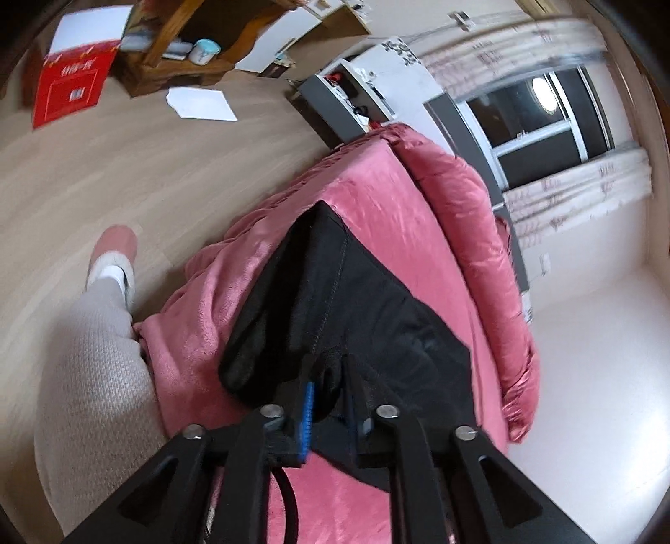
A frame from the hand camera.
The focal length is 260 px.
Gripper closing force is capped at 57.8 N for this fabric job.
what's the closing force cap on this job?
The closing force is capped at 57.8 N.
How far is the point at (328, 241) from me, looking through this camera, in centimetres?
Somewhere near 21.2 cm.
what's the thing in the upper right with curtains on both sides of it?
It's a window with a white frame and dark glass.
What's the distance from my viewpoint to the thick pink duvet roll near (469, 218), in centimetres?
Roughly 67.7 cm.
How far away does the point at (228, 269) sit from the point where this was shot, in centimetres?
Around 19.1 cm.
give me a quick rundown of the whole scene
It's a bedroom seen at a tilt, with a black garment or cloth lying on a bed covered in pink bedding. A person's leg in light knit trousers and a pink slipper is on the left, on a wood-look floor. Furniture, a red box and a curtained window are further back.
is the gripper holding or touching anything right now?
The jaws are over the black cloth and look to be at or on it, but I can't tell if they're actually gripping it.
When you look at this picture and think about how far things are from the camera, which would you say is nearer, the point at (514, 135) or the point near (356, 301)?
The point near (356, 301) sits closer.
